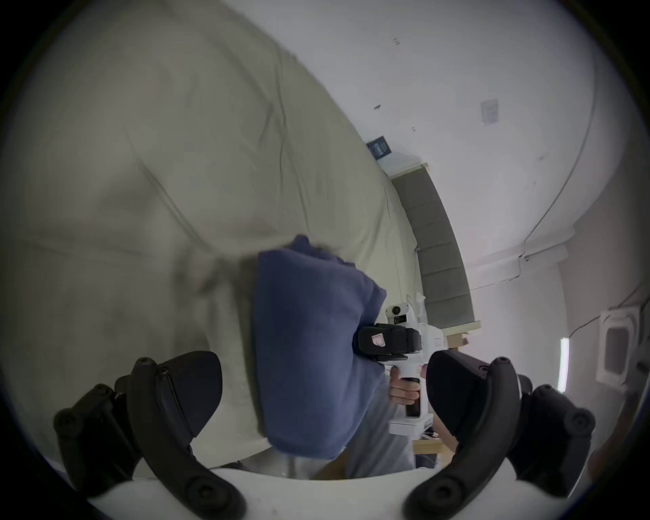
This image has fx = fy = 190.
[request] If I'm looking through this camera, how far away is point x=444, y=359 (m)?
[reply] 0.070 metres.
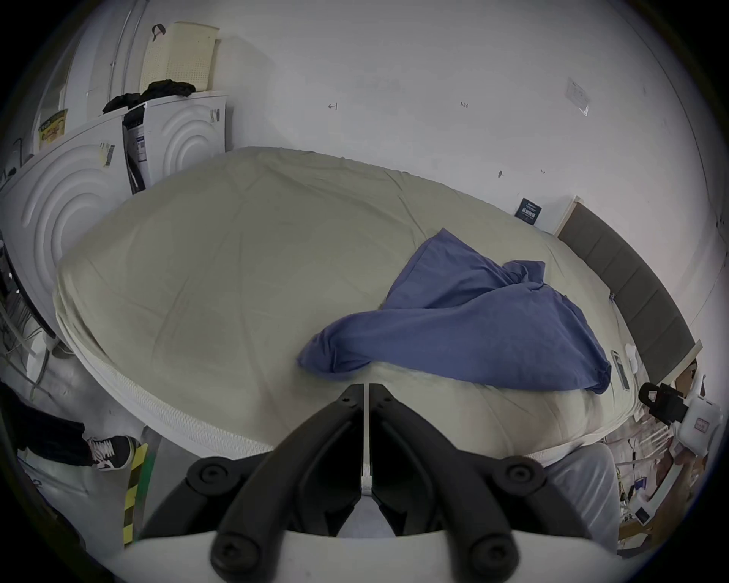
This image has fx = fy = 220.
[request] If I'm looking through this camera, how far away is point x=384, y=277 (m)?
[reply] 0.336 metres.
